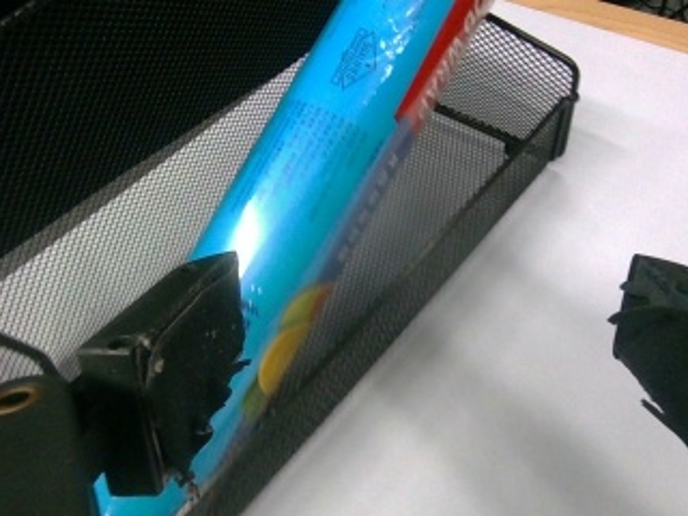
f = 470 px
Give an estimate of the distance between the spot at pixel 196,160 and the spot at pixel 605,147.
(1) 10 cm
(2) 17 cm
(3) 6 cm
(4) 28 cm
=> 4
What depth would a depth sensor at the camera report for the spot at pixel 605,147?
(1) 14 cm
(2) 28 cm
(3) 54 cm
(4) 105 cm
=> 2
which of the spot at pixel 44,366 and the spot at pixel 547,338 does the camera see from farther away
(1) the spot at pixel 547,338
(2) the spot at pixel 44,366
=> 2
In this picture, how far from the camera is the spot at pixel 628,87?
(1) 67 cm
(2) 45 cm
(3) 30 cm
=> 3
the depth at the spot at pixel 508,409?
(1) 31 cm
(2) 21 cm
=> 2
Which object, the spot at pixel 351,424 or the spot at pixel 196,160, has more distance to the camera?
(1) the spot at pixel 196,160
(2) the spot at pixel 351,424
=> 1
